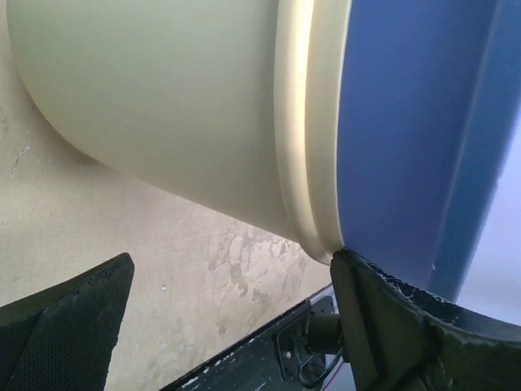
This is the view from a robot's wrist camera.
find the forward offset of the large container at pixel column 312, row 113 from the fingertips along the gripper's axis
9 mm ahead.
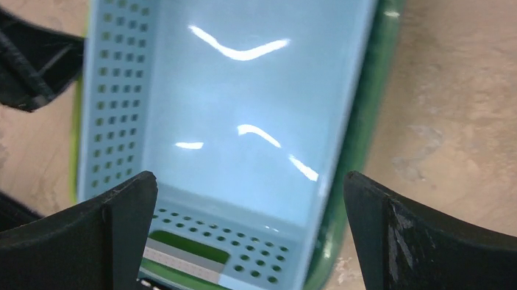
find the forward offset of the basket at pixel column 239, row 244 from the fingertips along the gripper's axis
34 mm ahead.
